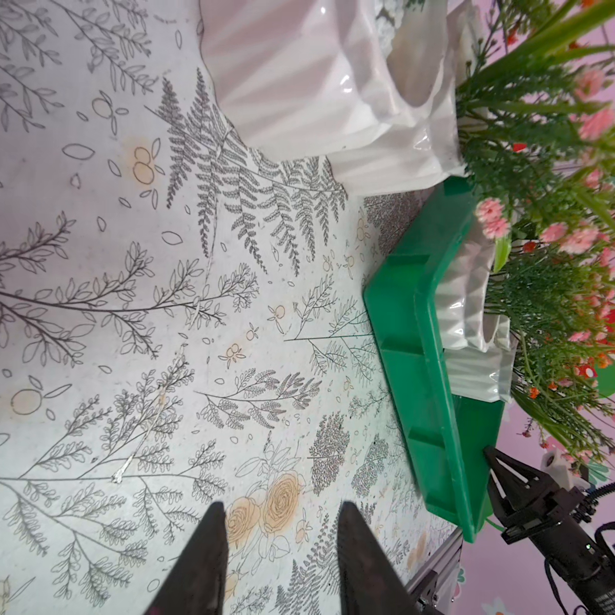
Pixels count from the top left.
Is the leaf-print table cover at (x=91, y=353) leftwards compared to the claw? Yes.
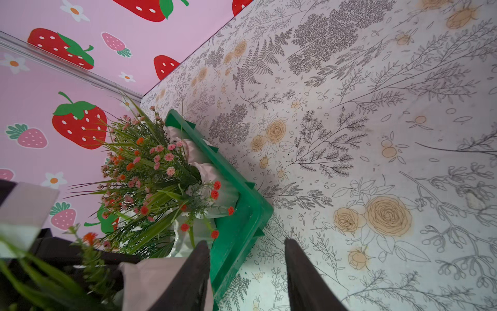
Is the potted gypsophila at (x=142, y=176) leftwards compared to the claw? Yes.
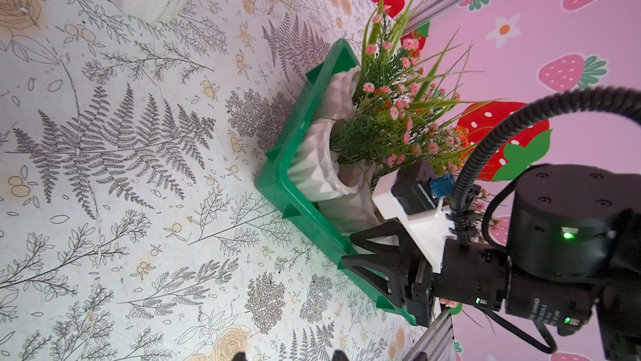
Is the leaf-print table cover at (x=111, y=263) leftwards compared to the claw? Yes.
